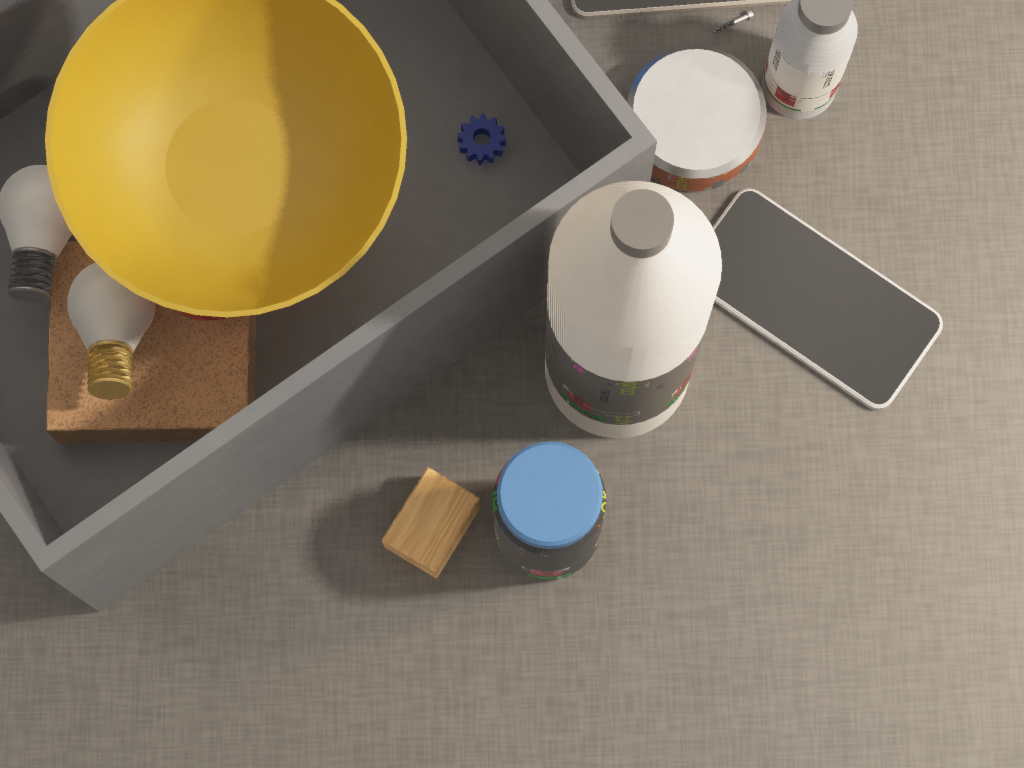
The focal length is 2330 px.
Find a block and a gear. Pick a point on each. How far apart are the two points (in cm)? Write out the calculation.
Block: pixel (431, 522), depth ≈ 136.1 cm
Gear: pixel (476, 130), depth ≈ 143.2 cm
Gap across the image ≈ 23.8 cm
Depth gap = 143.2 − 136.1 = 7.1 cm
Total distance = √(gap across the image² + depth gap²) = √(23.8² + 7.1²) = 24.8 cm
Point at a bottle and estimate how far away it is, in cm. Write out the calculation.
Location: (809, 56)
Edge pixels: (771, 45), (845, 66)
Size in pixels = √((845 − 771)² + (66 − 45)²) = 77 px
True size ≈ 4.5 cm
Distance from the camera = focal length × true size / size in pixels = 2330 × 4.5 / 77 = 136.2 cm
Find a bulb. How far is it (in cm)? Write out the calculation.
Location: (32, 232)
Edge pixels: (29, 166), (44, 301)
Size in pixels = √((44 − 29)² + (301 − 166)²) = 136 px
True size ≈ 7.9 cm
Distance from the camera = focal length × true size / size in pixels = 2330 × 7.9 / 136 = 135.3 cm
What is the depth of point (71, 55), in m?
1.25
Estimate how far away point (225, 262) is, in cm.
130.1
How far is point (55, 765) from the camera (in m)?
1.36
